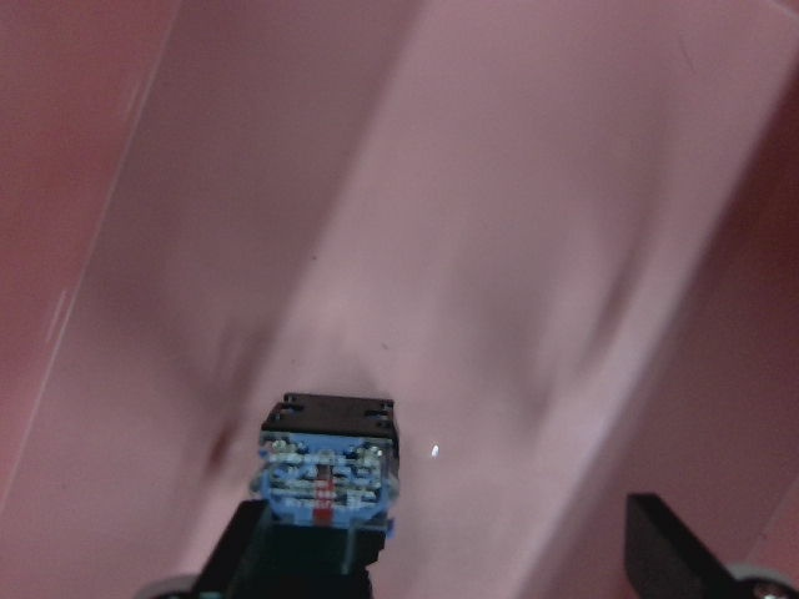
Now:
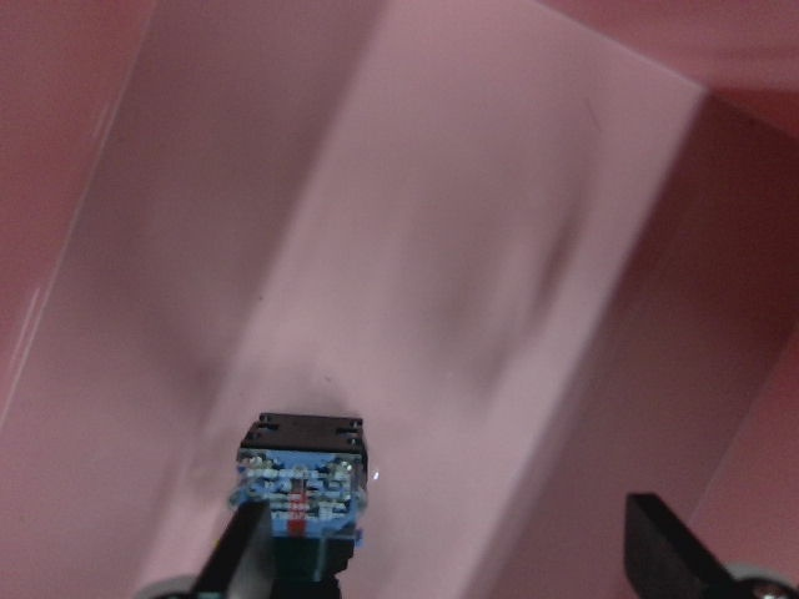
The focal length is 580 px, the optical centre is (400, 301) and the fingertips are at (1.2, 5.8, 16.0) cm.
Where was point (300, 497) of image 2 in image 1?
[326, 484]
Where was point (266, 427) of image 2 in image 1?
[290, 408]
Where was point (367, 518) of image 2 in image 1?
[399, 507]
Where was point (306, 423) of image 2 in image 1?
[333, 405]
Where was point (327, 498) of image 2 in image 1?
[356, 486]
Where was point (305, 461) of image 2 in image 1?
[331, 445]
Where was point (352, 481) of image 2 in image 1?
[383, 467]
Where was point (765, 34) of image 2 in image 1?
out of view
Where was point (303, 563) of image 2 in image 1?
[330, 555]
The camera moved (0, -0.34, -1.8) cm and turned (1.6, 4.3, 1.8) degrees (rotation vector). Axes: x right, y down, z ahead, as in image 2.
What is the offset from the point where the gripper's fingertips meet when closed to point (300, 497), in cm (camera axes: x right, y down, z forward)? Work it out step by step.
Same point in image 1: (326, 484)
Lens distortion: small
Corrected for the turn = (326, 484) rotated by (-1.6, -4.3, -1.8) degrees = (287, 507)
Shift in x = 287 - 300 = -13 px
Pixels from centre = 287 - 400 = -113 px
Depth = (focal length * move right - pixels from centre * move ahead) / shift = (580 * 0 - (-113) * (-1.8)) / (-13) = (0 - 203.4) / (-13) = -203.4 / (-13) = 15.6 cm
Right of the camera = (x - centre x) * depth / focal length = (300 - 400) * 15.6 / 580 = -2.7 cm
Down from the camera = (y - centre y) * depth / focal length = (497 - 301) * 15.6 / 580 = 5.3 cm
From the fingertips = (right, down, depth) - fingertips = (-2.7, 5.3, 15.6) - (1.2, 5.8, 16.0) = (-3.9, -0.5, -0.4) cm
Between the fingers? maybe
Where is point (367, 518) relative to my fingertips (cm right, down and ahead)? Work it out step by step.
Same point in image 1: (399, 507)
Lens distortion: small
Corrected for the turn = (399, 507) rotated by (-1.6, -4.3, -1.8) degrees = (362, 527)
Shift in y = 527 - 518 = 9 px, too small to triangulate
Estimated depth ~ 19.0 cm
Right of the camera = (x - centre x) * depth / focal length = (367 - 400) * 19.0 / 580 = -1.1 cm
Down from the camera = (y - centre y) * depth / focal length = (518 - 301) * 19.0 / 580 = 7.1 cm
From the fingertips = (right, down, depth) - fingertips = (-1.1, 7.1, 19.0) - (1.2, 5.8, 16.0) = (-2.3, 1.3, 3.0) cm
Between the fingers? no
